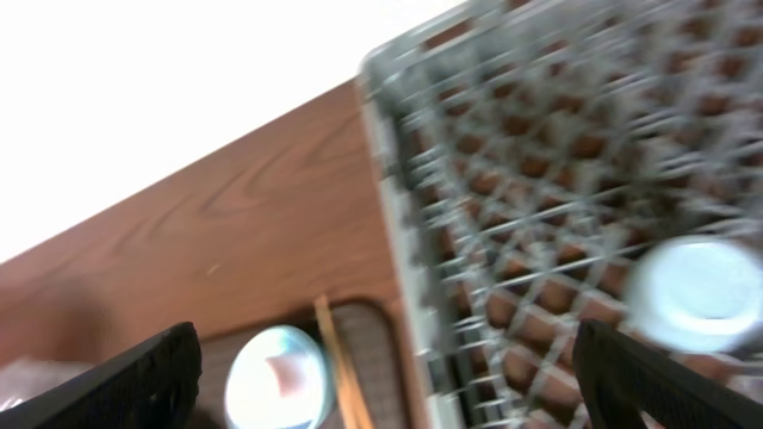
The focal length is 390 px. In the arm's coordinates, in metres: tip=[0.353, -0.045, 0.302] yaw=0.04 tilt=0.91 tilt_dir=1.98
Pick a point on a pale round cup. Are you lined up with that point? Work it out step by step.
Pale round cup: pixel (695, 280)
Spot straight below the gripper: (518, 369)
Error right in the picture ≈ 0.115 m
Error up in the picture ≈ 0.045 m
Picture right, in the arm's axes = (cos(yaw), sin(yaw)) = (cos(0.04), sin(0.04)) = (0.999, 0.040)
Picture up, in the arm's axes = (-sin(yaw), cos(yaw)) = (-0.040, 0.999)
Move = error right × picture right + error up × picture up = 0.115 × (0.999, 0.040) + 0.045 × (-0.040, 0.999) = (0.113, 0.050) m
New position = tip + move = (0.353, -0.045) + (0.113, 0.050) = (0.466, 0.005) m
Distance to move = √(0.113² + 0.050²) = 0.124 m
Lined up (within 0.02 m)? 0.124 ≥ 0.02, so no
